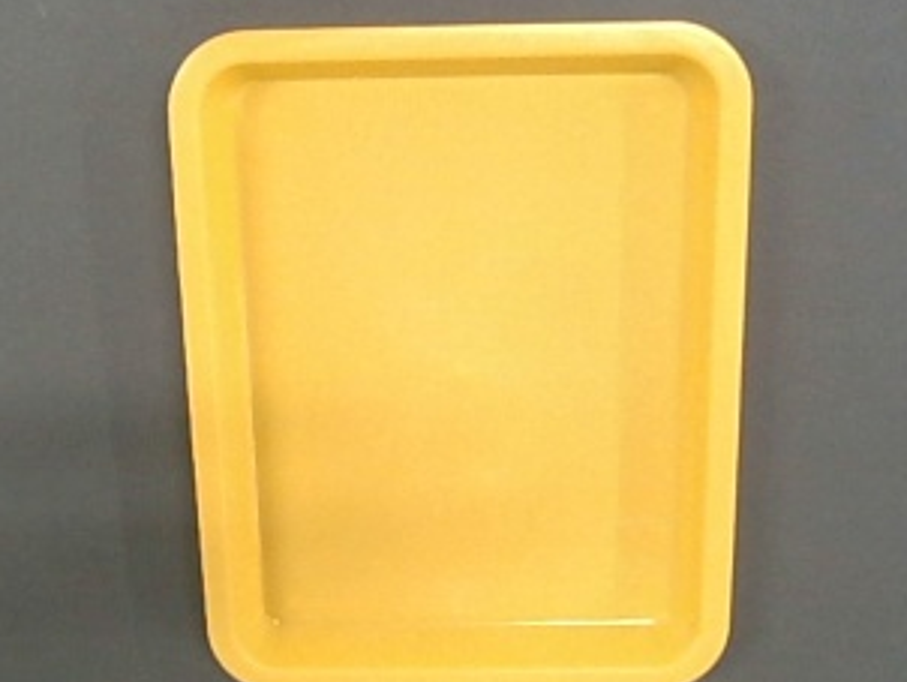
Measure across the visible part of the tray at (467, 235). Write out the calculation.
Physical size ≈ 26.2 cm
Edge pixels: (187, 359), (740, 359)
Size in pixels = 740 - 187 = 553 px
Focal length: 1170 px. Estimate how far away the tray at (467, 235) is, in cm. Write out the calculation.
Depth = focal length × physical size / size in pixels = 1170 × 26.2 / 553 = 55.4 cm
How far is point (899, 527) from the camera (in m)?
0.595
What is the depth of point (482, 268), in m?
0.569
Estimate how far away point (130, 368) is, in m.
0.591
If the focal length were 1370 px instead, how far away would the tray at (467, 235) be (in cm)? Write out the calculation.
Depth = focal length × physical size / size in pixels = 1370 × 26.2 / 553 = 64.9 cm
